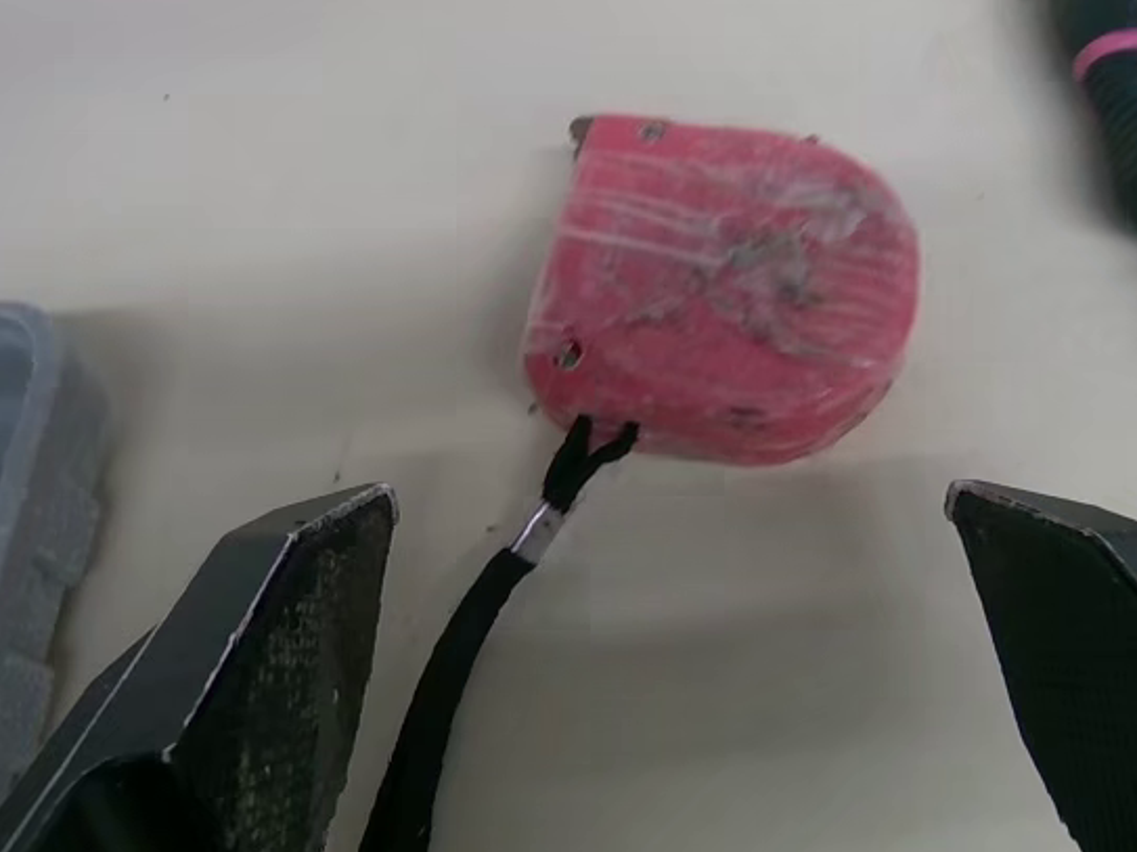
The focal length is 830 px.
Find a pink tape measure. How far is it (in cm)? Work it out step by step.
Position in the image: (727, 294)
Edges: (543, 270), (913, 320)
Apparent size = √((913 - 543)² + (320 - 270)²) = 373 px
True size ≈ 5.4 cm
Depth = focal length × true size / apparent size = 830 × 5.4 / 373 = 12.0 cm
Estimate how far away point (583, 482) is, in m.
0.124
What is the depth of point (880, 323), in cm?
11.6
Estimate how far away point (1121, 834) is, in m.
0.070
